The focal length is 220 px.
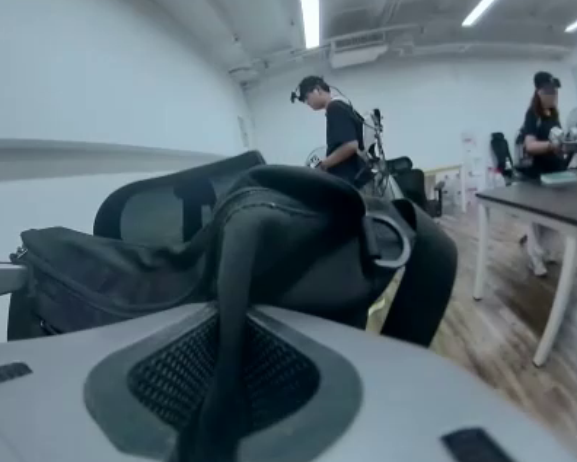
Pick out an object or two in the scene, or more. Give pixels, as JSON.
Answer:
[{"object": "bag", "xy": [124, 260]}]

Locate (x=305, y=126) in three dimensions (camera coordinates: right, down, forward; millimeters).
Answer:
(364, -1866, 3755)

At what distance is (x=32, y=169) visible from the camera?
1.793 feet

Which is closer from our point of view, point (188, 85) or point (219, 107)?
point (188, 85)

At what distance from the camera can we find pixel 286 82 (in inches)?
141.96

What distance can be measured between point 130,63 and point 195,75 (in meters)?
1.128

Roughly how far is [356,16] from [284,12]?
1.334m

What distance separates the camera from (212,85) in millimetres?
2387

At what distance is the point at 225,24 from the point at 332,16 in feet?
5.868

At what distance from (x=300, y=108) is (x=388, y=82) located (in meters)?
1.661

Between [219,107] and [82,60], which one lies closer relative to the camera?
[82,60]

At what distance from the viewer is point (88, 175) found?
0.869 meters

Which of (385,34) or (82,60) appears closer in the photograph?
(82,60)

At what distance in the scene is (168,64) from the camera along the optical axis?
4.837 ft

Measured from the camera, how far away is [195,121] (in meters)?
1.934

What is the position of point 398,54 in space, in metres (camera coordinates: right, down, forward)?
(2.146, -2.962, 3.150)

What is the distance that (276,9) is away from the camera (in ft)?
6.700

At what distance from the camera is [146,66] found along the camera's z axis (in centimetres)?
119.1
